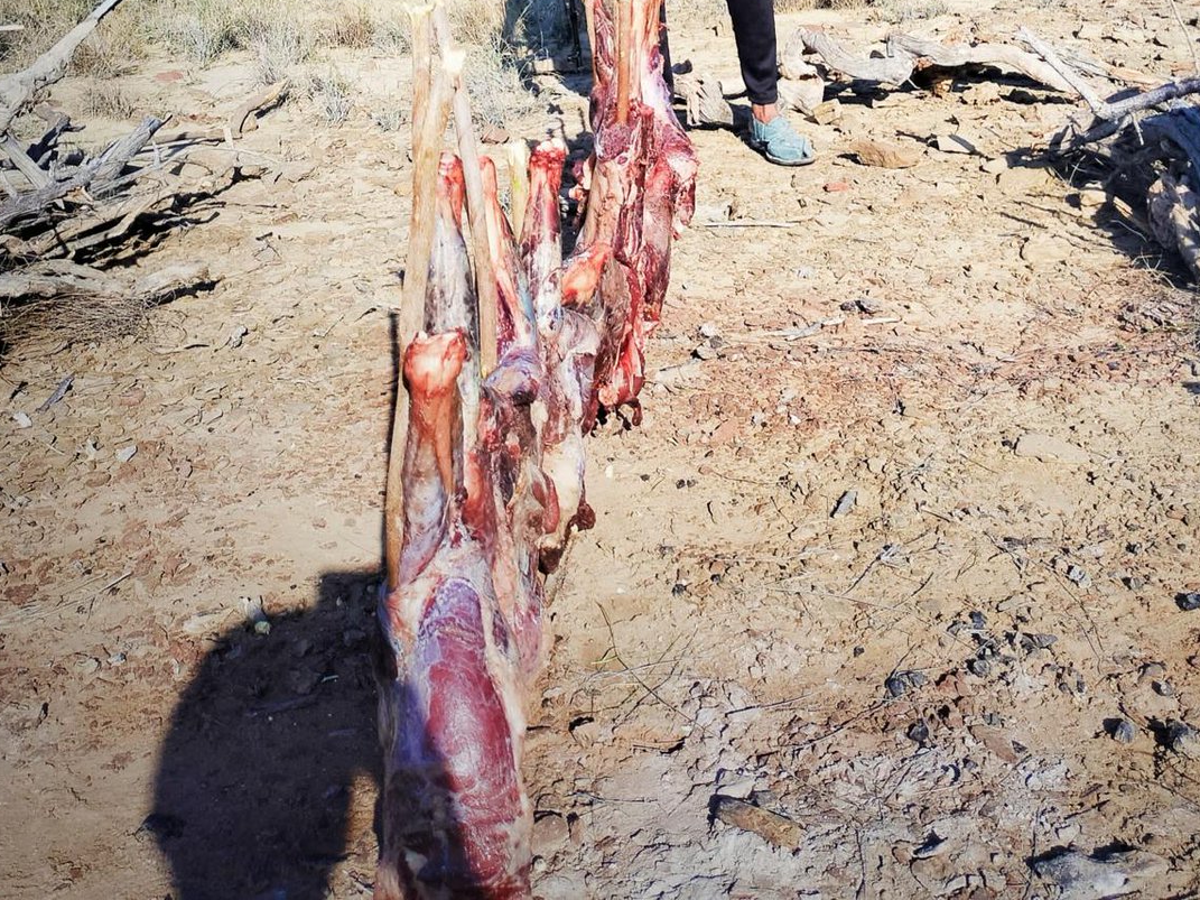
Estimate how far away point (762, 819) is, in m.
1.961
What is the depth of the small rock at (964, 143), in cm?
505.5
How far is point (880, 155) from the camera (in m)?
4.973
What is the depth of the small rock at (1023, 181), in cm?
464.5
